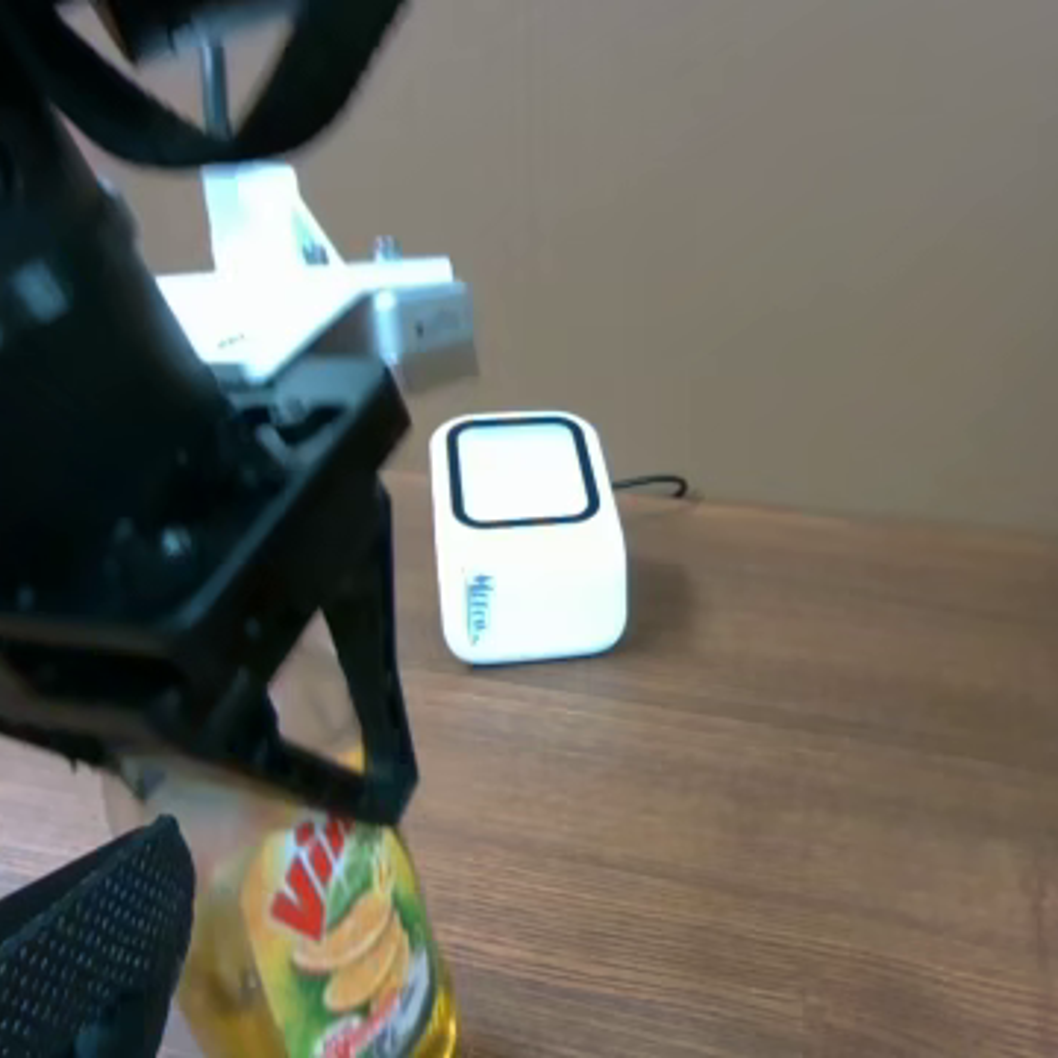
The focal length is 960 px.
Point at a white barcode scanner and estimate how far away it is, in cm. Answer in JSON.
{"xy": [527, 527], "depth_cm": 46.4}
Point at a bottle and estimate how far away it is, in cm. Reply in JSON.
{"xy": [312, 865], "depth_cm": 17.1}
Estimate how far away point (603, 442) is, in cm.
65.6
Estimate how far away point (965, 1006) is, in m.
0.30
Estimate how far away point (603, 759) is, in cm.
40.6
